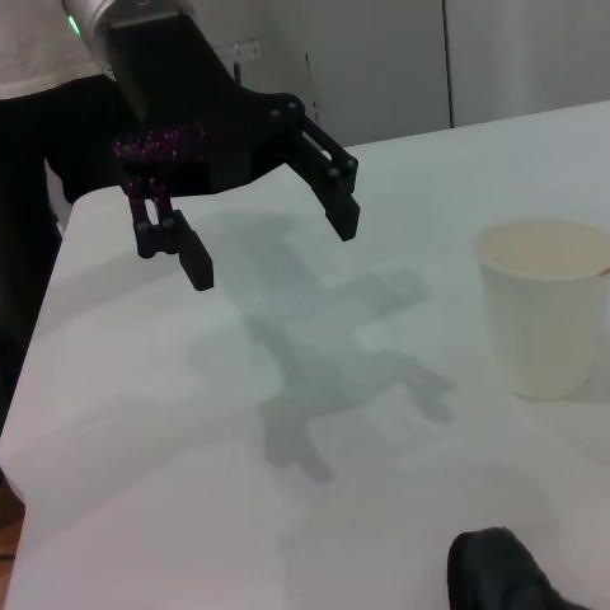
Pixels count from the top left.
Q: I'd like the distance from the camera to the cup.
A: 38.5 cm
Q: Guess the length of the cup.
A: 10.1 cm
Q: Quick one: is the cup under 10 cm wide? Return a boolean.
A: True
